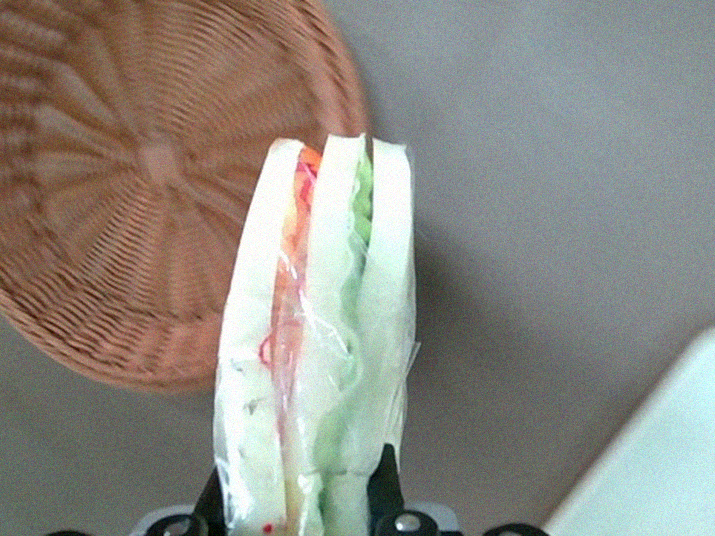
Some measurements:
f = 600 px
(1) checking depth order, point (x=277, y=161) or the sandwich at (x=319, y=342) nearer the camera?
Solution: sandwich at (x=319, y=342)
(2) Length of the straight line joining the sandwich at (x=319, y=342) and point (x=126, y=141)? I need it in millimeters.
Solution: 313
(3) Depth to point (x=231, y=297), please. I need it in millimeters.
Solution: 161
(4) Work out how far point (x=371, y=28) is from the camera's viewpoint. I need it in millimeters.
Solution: 372
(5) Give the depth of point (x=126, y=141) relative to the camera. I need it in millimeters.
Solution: 405
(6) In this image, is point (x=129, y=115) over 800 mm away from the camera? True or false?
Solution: False
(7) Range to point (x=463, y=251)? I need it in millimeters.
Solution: 383
